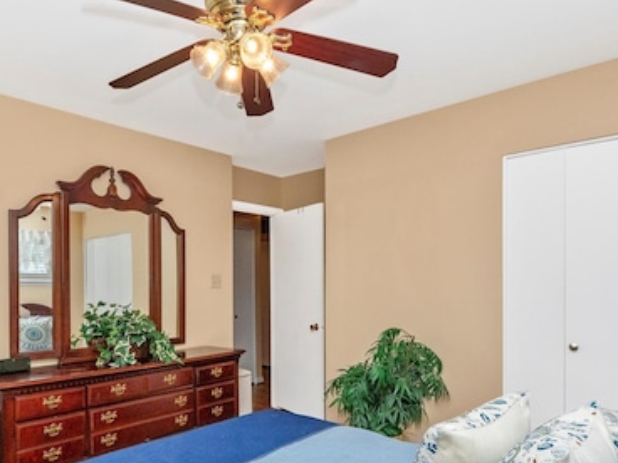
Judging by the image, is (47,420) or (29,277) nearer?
(47,420)

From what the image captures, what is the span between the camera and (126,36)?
237 centimetres

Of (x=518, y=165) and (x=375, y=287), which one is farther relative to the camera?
(x=375, y=287)

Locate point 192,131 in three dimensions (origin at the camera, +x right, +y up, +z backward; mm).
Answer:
(-916, 755, -3780)

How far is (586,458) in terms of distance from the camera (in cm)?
105

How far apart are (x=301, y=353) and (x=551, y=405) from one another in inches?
85.8

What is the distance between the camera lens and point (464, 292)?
3396mm

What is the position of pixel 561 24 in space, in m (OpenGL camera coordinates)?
(1.15, 0.94, -2.59)

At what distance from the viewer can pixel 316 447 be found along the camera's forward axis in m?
1.95

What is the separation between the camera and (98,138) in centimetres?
344

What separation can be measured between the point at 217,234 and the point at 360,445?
2614 mm

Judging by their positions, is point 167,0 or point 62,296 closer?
point 167,0

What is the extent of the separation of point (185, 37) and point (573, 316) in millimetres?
2458

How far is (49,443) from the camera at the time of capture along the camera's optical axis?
8.09ft

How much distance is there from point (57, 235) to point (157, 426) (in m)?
1.45

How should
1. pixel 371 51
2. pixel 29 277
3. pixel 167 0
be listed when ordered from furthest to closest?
1. pixel 29 277
2. pixel 371 51
3. pixel 167 0

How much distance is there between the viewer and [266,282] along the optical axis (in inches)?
262

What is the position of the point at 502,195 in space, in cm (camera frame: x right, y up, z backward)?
(112, 19, -312)

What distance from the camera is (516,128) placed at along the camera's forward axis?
10.8 feet

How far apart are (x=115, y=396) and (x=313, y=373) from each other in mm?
1945

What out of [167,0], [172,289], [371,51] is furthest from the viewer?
[172,289]

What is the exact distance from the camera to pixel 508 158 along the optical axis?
3.04 meters

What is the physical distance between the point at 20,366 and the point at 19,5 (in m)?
1.91
